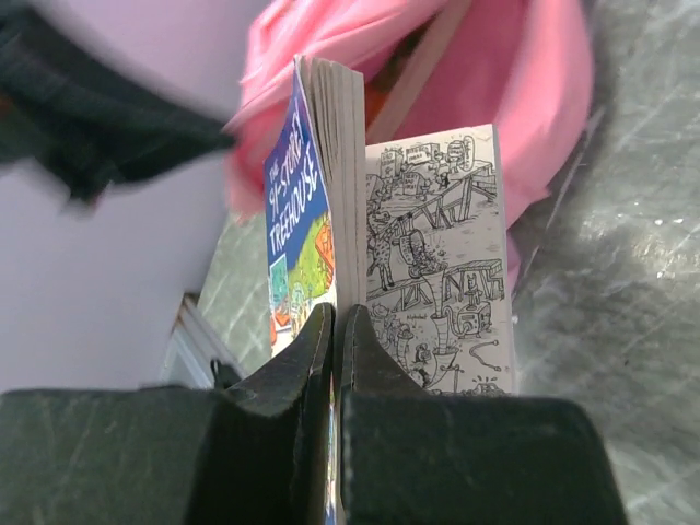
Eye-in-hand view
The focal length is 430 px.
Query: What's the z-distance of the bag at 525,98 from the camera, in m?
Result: Estimated at 0.297m.
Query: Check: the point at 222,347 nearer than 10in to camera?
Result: no
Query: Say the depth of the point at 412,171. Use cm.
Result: I'd estimate 18.7cm.
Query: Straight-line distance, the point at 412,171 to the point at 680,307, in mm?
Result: Roughly 212mm in a straight line.
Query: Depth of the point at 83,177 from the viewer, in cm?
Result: Close to 24.4cm.
